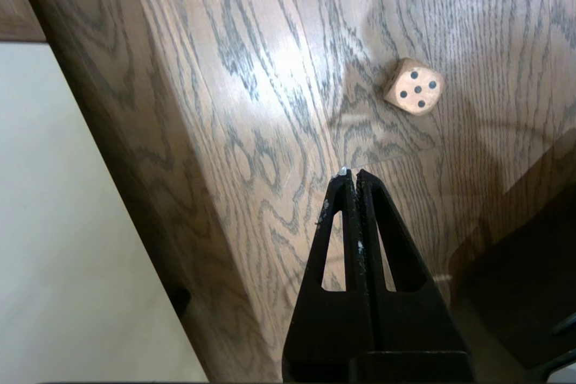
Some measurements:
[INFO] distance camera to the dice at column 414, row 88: 35.8 centimetres
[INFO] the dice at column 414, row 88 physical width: 5.3 centimetres
